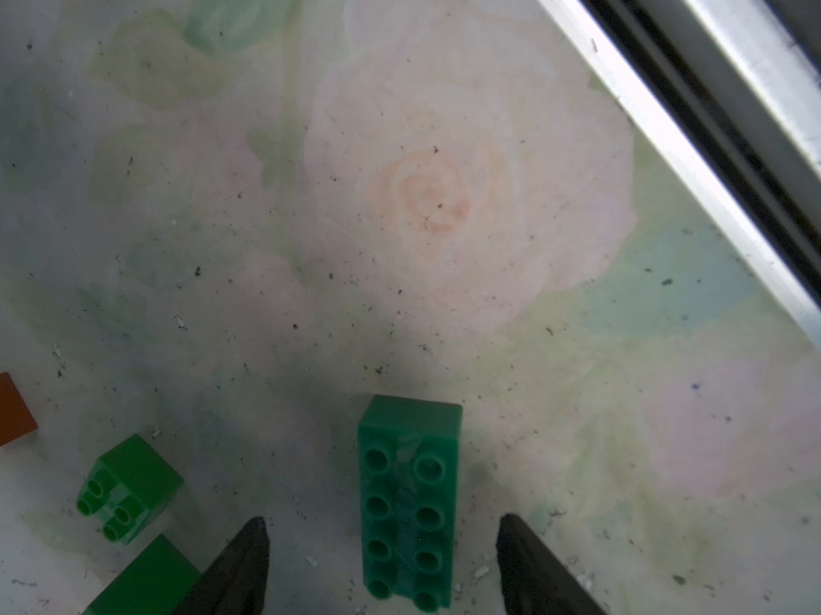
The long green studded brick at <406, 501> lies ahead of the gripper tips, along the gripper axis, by 0.010m.
